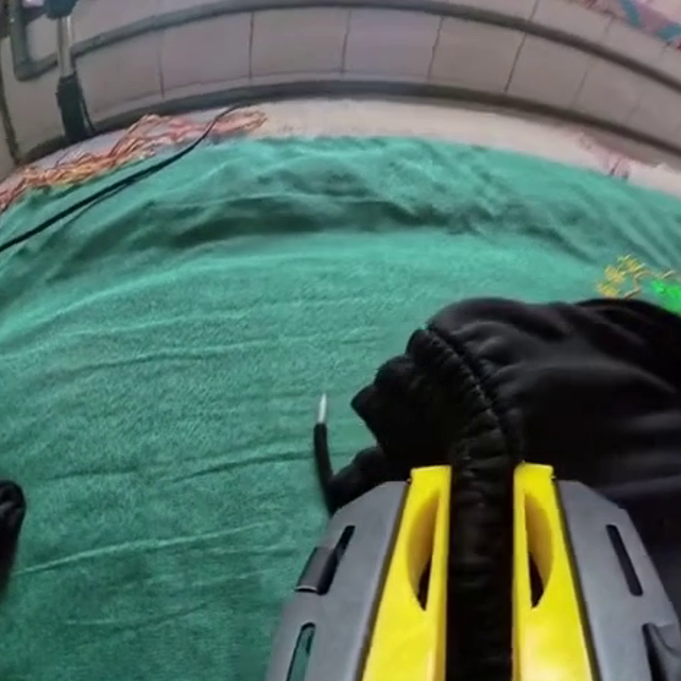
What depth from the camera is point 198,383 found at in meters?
0.377

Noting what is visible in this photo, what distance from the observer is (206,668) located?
0.719ft

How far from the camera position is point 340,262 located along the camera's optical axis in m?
0.491

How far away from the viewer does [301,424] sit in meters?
0.340

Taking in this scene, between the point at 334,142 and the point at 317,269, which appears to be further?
the point at 334,142

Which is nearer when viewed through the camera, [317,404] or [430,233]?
[317,404]

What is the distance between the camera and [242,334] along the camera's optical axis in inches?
16.30

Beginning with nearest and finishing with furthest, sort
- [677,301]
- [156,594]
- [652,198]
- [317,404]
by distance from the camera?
1. [156,594]
2. [317,404]
3. [677,301]
4. [652,198]

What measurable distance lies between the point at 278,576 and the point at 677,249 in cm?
80.7

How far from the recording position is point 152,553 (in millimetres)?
276

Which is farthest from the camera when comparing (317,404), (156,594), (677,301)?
(677,301)

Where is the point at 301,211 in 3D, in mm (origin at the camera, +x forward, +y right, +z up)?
(559, -57, 171)

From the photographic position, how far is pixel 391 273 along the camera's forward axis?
474mm

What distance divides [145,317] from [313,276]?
187 mm

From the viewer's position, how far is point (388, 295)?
1.460 ft

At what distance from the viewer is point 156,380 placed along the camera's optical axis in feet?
1.257

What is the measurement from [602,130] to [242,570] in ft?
6.838

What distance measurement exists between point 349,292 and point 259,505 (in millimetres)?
240

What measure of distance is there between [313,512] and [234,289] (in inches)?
10.53

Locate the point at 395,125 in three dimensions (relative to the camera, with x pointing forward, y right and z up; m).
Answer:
(0.817, 0.081, 0.447)

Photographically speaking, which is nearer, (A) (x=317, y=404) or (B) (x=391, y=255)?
(A) (x=317, y=404)

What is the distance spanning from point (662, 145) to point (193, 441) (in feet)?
7.577

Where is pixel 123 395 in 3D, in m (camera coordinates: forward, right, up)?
(0.378, -0.209, -0.037)
